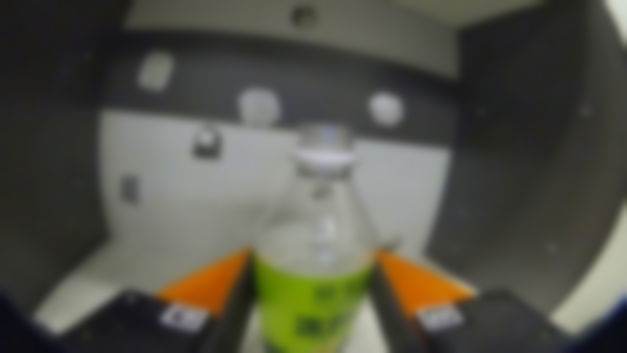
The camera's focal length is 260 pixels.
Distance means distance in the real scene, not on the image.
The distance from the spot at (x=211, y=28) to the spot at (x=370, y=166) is 288 millimeters.
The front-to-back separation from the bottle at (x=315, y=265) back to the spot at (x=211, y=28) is 128 millimeters.
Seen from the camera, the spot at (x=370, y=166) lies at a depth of 327 millimeters.
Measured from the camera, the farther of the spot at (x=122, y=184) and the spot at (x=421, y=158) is the spot at (x=421, y=158).
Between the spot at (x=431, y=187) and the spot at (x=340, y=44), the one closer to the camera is the spot at (x=340, y=44).
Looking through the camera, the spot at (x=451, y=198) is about 348 millimeters away.
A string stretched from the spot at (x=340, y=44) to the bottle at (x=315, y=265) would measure 290 millimeters.
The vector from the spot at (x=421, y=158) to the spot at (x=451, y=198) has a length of 92 millimeters.
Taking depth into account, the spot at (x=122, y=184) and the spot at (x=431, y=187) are 445 millimeters apart.
